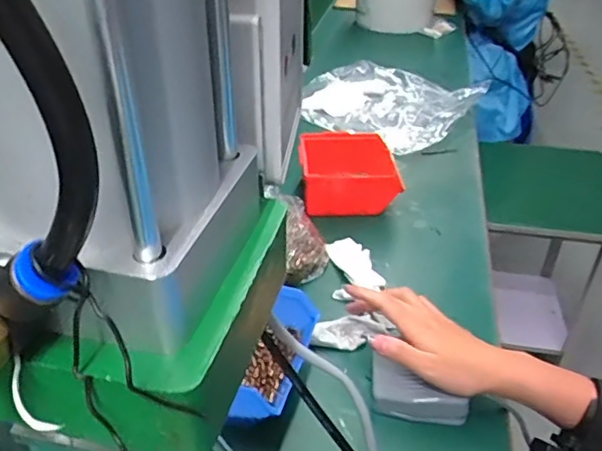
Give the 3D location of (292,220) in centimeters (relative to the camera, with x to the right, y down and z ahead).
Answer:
(-1.0, -0.6, 62.6)

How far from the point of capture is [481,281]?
617mm

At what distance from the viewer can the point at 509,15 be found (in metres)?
1.42

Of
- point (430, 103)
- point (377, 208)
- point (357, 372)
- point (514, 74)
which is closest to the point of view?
point (357, 372)

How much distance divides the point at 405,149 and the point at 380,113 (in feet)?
0.46

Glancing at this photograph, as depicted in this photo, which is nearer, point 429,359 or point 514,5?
point 429,359

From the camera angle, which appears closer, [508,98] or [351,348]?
[351,348]

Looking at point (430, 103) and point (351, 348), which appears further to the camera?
point (430, 103)

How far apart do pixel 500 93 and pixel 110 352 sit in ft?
5.35

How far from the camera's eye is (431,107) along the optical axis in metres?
0.99

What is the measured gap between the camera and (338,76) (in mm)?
1111

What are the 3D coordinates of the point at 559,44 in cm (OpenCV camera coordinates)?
(84.7, -59.5, 179.0)

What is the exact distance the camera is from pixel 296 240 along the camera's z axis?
2.019 feet

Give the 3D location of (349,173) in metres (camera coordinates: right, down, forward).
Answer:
(0.073, -0.077, 0.811)

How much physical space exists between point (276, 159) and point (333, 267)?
429 mm

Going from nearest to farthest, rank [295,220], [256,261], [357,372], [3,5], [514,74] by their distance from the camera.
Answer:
[3,5] < [256,261] < [357,372] < [295,220] < [514,74]

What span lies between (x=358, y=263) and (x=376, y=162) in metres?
0.21

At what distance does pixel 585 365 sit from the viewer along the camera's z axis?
179.4 centimetres

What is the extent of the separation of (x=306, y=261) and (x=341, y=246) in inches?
2.44

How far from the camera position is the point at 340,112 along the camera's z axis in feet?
3.22

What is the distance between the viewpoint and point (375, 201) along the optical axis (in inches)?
27.76

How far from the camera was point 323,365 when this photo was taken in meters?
0.28

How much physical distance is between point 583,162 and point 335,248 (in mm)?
942
